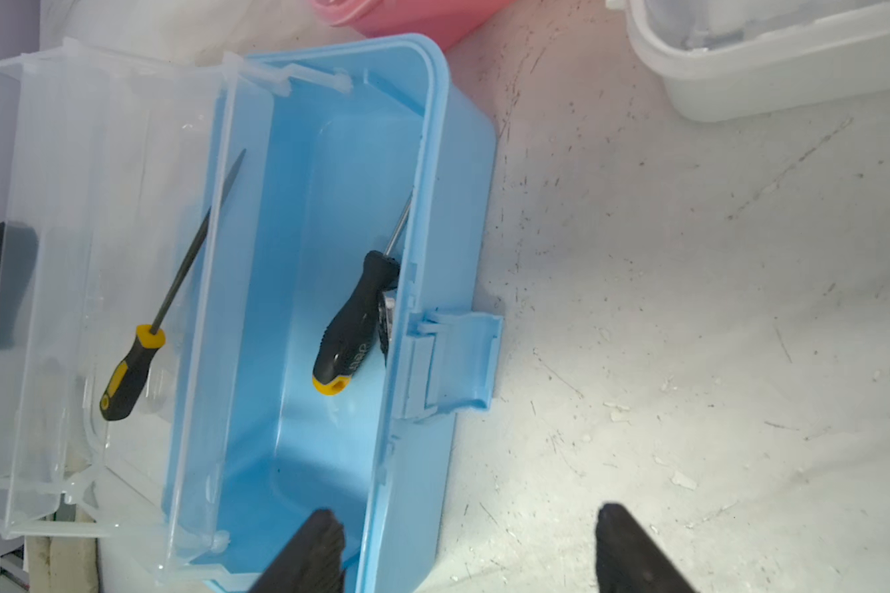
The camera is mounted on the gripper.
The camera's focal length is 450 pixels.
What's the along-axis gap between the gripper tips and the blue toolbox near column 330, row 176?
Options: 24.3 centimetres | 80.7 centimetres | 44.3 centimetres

24.3 centimetres

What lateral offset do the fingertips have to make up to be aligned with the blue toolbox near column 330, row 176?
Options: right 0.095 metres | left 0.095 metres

left 0.095 metres

